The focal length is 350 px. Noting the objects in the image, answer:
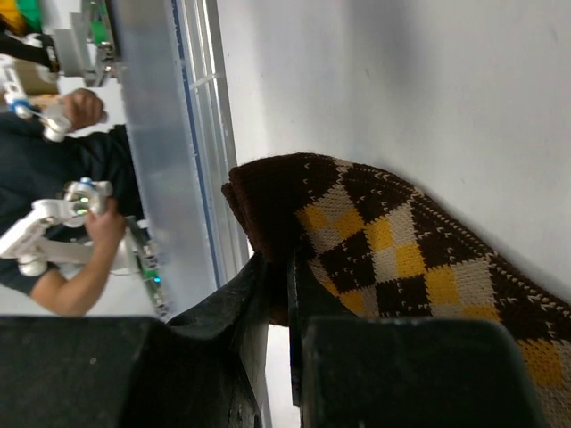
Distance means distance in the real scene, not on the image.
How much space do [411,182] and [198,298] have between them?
1.329 feet

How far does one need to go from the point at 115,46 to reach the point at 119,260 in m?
0.56

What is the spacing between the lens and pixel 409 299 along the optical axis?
118 millimetres

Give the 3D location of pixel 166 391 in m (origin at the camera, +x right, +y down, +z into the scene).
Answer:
(-0.017, 0.024, 0.047)

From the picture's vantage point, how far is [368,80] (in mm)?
129

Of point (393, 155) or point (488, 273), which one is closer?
point (488, 273)

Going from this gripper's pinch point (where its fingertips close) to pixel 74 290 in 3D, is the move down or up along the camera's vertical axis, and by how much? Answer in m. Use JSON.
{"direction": "down", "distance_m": 0.196}

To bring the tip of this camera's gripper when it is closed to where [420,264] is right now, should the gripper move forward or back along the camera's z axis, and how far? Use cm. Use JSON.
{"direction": "back", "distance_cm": 3.7}

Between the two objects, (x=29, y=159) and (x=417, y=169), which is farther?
(x=29, y=159)

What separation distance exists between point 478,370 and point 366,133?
0.374ft

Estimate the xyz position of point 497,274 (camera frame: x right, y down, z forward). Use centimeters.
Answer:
(5.5, 1.7, 9.3)

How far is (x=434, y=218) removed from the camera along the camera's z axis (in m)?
0.11

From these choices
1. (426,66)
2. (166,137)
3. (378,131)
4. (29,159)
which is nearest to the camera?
(426,66)

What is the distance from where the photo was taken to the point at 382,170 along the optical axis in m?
0.12

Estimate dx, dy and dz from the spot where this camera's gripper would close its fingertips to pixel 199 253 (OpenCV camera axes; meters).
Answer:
(-0.103, 0.030, 0.259)

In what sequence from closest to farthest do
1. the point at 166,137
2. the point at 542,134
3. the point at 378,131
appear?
the point at 542,134 → the point at 378,131 → the point at 166,137

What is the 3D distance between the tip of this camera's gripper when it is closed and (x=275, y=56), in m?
0.10

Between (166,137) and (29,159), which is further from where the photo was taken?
(29,159)

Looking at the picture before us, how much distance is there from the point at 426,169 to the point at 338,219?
0.119 feet

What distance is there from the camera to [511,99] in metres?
0.09

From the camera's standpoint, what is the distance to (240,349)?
86 millimetres

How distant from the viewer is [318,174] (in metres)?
0.13

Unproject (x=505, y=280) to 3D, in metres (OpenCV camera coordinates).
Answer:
(0.056, 0.018, 0.092)

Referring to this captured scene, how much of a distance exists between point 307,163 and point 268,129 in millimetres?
83

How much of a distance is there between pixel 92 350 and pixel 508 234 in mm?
101

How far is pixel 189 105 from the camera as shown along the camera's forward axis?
1.026 ft

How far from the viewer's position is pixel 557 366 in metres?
0.09
